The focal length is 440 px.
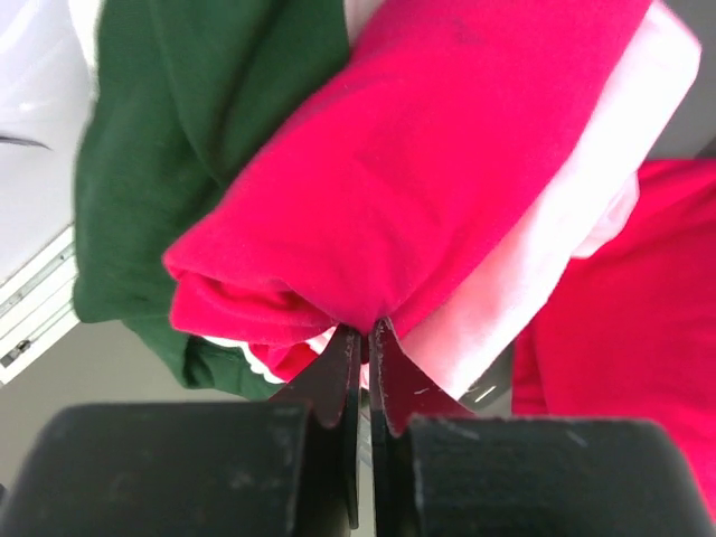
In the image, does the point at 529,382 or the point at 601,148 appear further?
the point at 529,382

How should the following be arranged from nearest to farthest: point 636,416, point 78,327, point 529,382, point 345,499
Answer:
point 345,499 → point 636,416 → point 529,382 → point 78,327

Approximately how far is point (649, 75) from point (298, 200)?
0.169 metres

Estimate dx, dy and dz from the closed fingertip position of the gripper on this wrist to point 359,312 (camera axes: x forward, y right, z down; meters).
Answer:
(-0.021, -0.002, -0.006)

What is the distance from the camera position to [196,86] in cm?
14.3

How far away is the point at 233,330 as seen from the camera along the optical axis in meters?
0.137

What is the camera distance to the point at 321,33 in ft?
0.511

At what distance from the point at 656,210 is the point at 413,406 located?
256 millimetres

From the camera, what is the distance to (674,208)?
0.257 metres

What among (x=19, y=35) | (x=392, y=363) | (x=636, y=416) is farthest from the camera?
(x=636, y=416)

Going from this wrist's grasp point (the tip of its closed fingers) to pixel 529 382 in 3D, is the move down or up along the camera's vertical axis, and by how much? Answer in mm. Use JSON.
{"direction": "down", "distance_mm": 48}

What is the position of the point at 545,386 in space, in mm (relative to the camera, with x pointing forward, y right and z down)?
(233, 97, 63)

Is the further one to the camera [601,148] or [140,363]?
[140,363]

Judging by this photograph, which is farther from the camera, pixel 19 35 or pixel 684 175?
pixel 684 175

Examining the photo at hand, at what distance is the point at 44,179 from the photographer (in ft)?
0.893

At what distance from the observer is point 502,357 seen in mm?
295

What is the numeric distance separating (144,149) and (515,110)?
132 mm

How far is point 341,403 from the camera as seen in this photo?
0.250 feet

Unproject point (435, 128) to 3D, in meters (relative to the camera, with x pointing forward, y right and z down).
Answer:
(0.135, 0.022, -0.044)

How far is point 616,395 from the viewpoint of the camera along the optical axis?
21.3 cm

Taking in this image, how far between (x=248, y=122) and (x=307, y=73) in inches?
1.10

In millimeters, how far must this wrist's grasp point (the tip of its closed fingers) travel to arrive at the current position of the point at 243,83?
94

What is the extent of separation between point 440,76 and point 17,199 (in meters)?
0.281

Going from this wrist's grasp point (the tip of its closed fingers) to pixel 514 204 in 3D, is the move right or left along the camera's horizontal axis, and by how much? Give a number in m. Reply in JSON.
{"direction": "right", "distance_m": 0.050}

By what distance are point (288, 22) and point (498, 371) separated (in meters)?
0.243

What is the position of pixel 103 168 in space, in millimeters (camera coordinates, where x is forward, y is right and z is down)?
(167, -100, -39)

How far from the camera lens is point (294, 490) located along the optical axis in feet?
0.110
